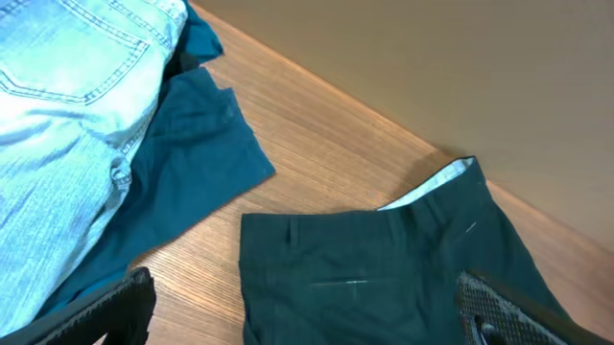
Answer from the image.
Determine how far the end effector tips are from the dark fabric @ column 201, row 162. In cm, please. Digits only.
32.9
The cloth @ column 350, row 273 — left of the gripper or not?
No.
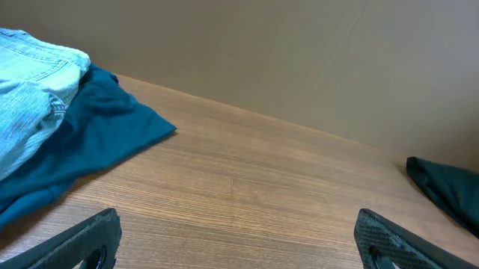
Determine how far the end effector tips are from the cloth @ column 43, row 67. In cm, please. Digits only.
44.9
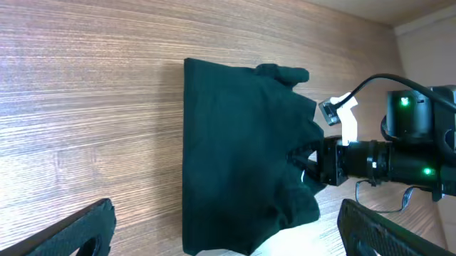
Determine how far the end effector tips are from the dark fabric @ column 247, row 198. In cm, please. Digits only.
28.6
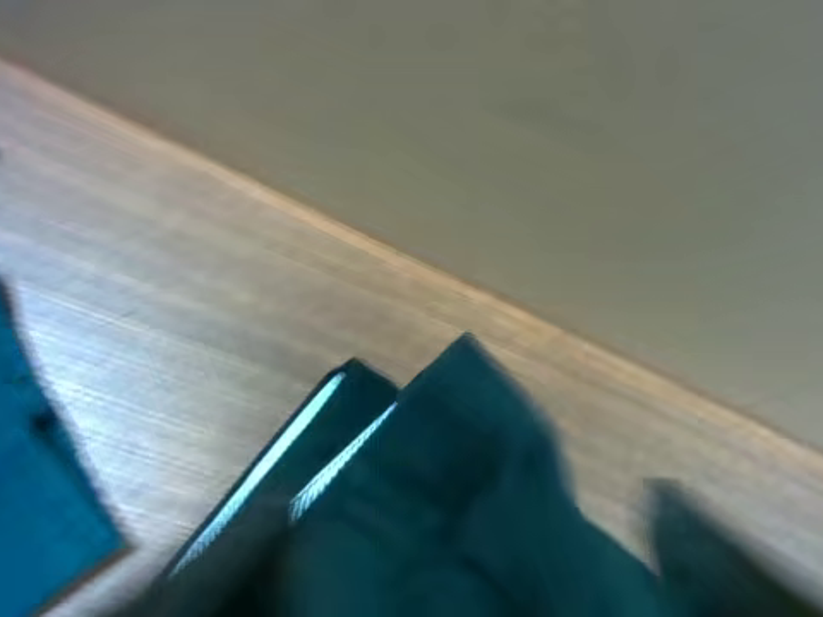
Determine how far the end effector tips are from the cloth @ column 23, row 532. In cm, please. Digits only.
20.0
